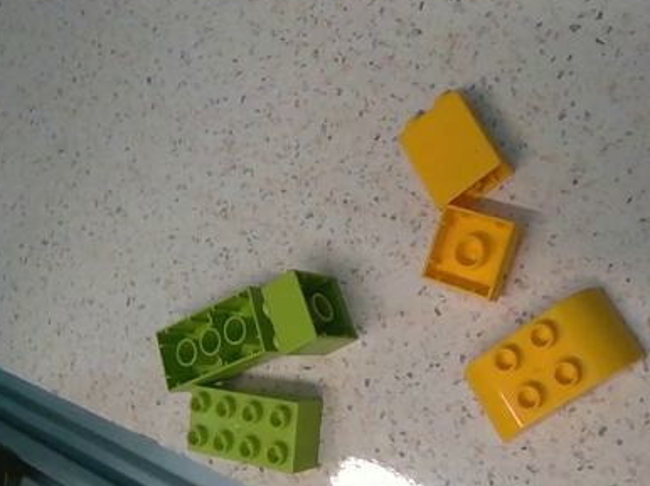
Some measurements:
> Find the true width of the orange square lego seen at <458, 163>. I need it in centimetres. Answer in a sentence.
Width-wise, the orange square lego seen at <458, 163> comes in at 3 cm.
